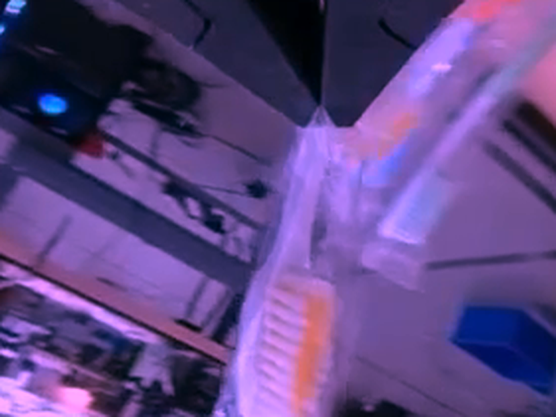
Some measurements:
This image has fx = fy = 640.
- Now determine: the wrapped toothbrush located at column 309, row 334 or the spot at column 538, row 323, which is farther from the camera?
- the spot at column 538, row 323
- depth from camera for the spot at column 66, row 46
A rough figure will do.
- roughly 7ft
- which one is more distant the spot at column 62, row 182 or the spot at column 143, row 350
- the spot at column 143, row 350
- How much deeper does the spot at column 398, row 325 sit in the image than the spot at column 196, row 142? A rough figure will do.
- roughly 4ft
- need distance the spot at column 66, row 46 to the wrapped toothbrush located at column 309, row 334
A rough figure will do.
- roughly 8ft
